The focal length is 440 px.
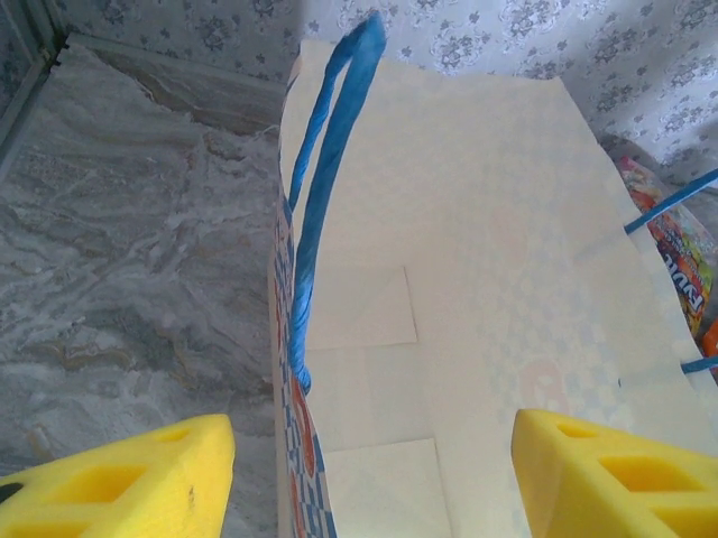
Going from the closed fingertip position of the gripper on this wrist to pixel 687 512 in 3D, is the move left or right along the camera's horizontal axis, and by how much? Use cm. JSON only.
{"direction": "right", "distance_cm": 4.0}

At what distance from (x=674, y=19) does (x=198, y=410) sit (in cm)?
64.8

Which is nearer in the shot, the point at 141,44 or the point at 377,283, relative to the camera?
the point at 377,283

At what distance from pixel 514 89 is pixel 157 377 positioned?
1.195ft

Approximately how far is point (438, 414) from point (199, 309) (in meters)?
0.256

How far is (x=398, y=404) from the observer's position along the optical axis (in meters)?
0.438

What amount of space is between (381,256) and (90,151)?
0.328 meters

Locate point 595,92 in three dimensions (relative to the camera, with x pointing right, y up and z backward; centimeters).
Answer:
(30.7, 23.6, -58.0)

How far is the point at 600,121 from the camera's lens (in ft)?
2.048

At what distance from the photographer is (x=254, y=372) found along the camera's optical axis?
0.413 meters

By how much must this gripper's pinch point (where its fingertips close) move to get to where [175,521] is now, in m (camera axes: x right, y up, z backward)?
(-0.031, -0.004, 0.026)

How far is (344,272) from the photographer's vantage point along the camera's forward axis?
47.9 cm

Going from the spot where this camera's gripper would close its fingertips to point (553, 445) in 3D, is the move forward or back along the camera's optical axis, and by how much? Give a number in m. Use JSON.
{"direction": "back", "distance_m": 0.020}

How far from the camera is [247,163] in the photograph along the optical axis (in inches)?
19.96

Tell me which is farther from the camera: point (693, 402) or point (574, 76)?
point (574, 76)

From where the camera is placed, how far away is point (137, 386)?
1.254ft

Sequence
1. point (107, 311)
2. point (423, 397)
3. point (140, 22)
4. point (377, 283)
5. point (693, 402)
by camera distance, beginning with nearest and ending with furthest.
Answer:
point (693, 402), point (107, 311), point (423, 397), point (377, 283), point (140, 22)

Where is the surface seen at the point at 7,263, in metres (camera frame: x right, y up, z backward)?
(-0.324, 0.005, -0.395)

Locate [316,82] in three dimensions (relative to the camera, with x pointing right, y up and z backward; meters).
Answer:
(-0.024, 0.096, -0.225)

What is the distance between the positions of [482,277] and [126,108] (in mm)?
433

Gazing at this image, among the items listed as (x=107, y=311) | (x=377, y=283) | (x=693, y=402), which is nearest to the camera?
(x=693, y=402)

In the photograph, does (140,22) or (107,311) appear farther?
(140,22)

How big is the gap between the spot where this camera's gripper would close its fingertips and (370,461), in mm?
346

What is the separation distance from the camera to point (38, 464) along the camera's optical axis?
0.341 metres

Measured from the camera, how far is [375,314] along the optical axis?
47.1cm

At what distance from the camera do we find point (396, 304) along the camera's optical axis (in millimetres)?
482

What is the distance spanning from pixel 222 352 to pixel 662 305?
35.0 cm
